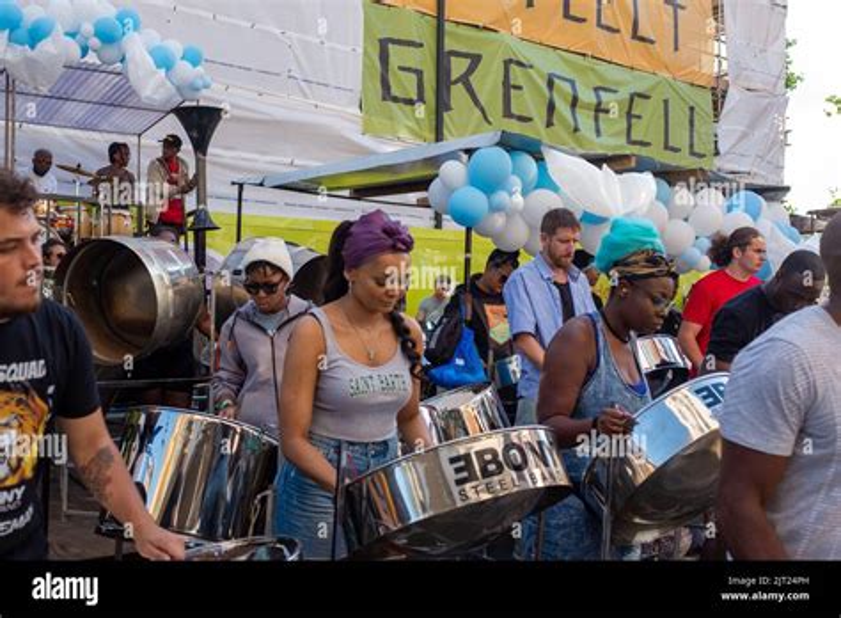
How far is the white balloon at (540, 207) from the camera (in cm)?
469.1
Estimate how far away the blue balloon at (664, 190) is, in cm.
519.1
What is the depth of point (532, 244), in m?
4.785
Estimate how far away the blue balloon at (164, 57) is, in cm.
546.1
